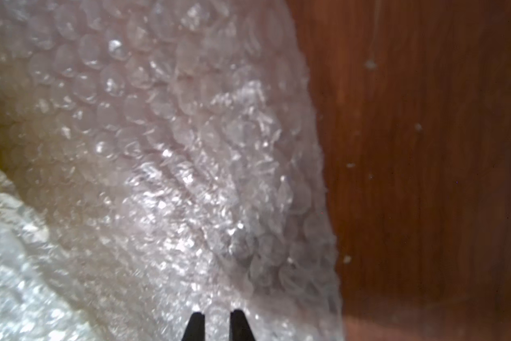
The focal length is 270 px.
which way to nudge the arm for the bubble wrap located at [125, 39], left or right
I'm going with left.

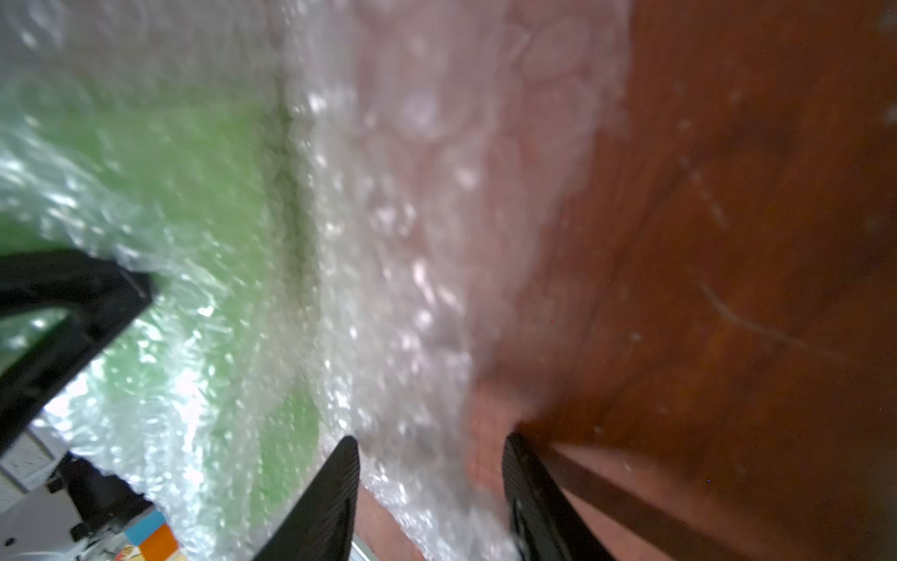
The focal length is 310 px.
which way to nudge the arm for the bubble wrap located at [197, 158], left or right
I'm going with left.

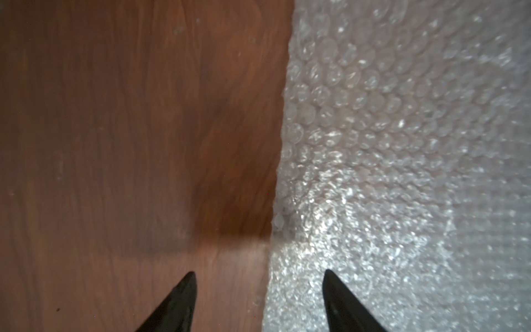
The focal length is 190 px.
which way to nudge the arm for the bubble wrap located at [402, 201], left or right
I'm going with right.

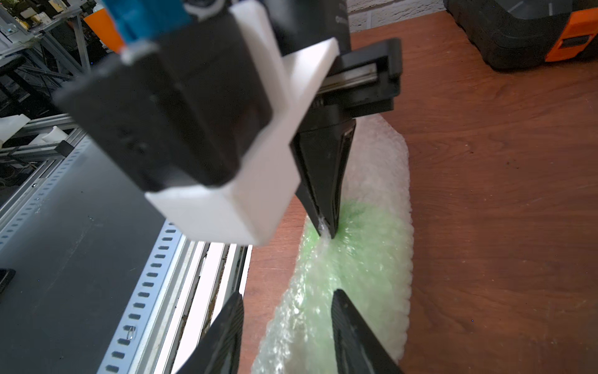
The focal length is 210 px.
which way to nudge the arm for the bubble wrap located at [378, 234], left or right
I'm going with right.

